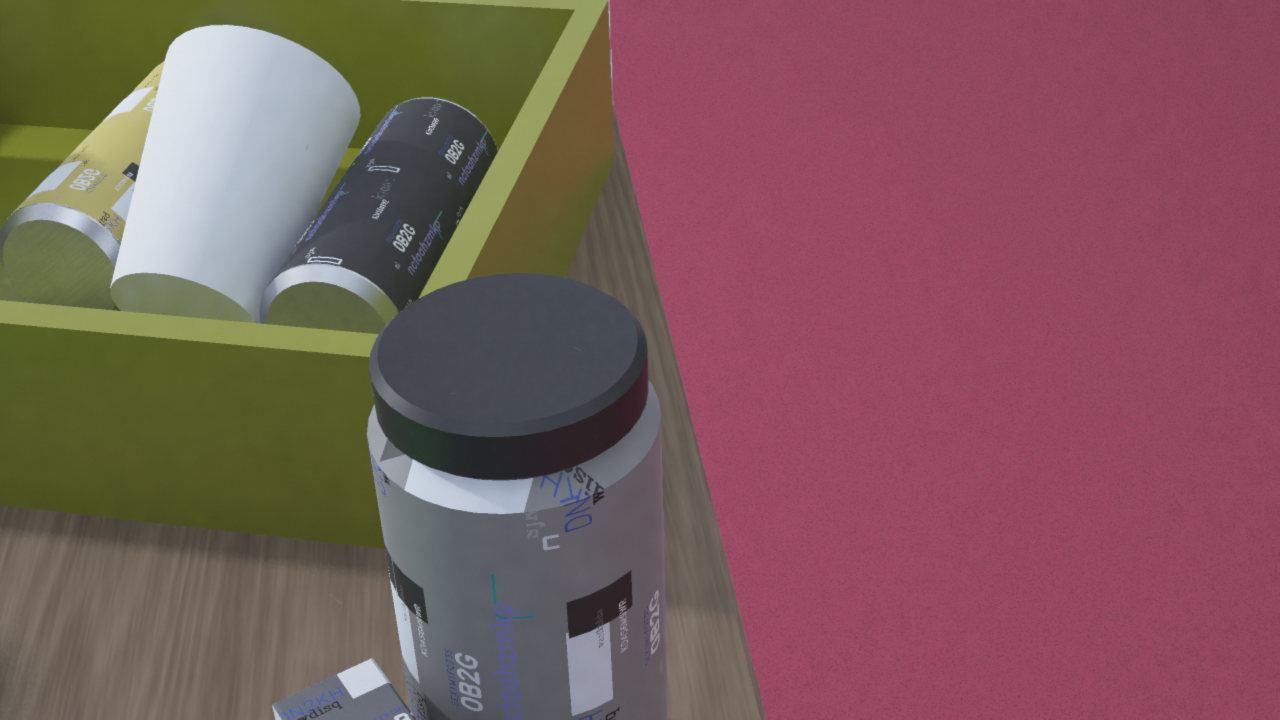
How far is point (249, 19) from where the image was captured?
0.69 m

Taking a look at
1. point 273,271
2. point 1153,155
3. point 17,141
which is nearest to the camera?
point 273,271

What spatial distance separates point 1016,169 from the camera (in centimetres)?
213.2

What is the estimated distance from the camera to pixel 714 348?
1.82 m

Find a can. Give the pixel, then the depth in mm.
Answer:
[384,221], 566 mm

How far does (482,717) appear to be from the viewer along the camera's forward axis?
367mm

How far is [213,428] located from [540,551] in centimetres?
19.0

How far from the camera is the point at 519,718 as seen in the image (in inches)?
14.37

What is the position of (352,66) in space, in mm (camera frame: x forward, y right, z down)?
(695, -124, -127)

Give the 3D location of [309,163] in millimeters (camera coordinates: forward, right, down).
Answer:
(573, -118, -70)

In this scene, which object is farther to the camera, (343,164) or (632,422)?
(343,164)

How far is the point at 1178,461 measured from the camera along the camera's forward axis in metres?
1.64

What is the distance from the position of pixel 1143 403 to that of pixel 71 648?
1.43m

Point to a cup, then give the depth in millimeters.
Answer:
(230, 172), 551 millimeters

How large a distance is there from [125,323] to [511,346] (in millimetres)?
187

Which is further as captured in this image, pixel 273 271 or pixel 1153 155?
pixel 1153 155

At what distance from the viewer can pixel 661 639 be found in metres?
0.39

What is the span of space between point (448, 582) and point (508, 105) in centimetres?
38.1

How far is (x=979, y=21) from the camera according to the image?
2.52m
